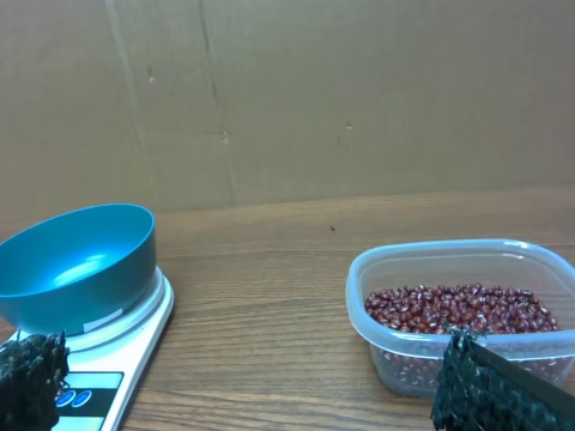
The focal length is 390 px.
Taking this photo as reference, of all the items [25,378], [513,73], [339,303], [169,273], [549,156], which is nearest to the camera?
[25,378]

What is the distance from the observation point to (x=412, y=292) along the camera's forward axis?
33.5cm

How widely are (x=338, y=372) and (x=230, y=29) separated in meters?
0.461

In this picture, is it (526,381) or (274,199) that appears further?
(274,199)

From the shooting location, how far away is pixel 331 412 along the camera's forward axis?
11.30 inches

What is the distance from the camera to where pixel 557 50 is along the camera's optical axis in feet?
1.684

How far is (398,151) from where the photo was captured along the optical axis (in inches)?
23.13

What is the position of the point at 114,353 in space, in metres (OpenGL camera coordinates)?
(-0.152, -0.121, -0.328)

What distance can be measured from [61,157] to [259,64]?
38.3 centimetres

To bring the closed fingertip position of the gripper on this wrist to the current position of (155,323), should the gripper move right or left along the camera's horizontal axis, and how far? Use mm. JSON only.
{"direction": "left", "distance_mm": 118}

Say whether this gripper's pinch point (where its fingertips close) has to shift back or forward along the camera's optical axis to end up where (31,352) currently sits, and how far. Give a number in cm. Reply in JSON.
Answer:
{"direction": "back", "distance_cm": 1.7}

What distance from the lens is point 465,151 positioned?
578 mm

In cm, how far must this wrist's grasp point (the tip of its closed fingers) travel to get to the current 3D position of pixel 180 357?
28.7

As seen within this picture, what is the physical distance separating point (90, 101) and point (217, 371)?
1.605 ft

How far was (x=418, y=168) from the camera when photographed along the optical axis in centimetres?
59.6

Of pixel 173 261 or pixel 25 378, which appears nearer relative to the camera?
pixel 25 378

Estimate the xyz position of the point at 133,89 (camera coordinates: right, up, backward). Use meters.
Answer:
(-0.240, 0.197, -0.584)

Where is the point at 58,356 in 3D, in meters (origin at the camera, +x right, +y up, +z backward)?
(-0.055, -0.034, -0.088)

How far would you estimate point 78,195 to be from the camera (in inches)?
26.46

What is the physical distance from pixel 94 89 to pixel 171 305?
1.276ft

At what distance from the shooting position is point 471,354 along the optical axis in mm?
90

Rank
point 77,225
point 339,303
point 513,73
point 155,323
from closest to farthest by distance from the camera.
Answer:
point 155,323 < point 339,303 < point 77,225 < point 513,73

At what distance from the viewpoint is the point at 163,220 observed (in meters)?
0.625

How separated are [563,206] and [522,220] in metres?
0.068

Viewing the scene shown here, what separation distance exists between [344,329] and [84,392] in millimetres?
226

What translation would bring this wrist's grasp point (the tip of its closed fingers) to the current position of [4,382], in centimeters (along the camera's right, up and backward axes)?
(-4.5, 0.3, 2.6)

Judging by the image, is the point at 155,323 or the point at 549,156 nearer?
the point at 155,323
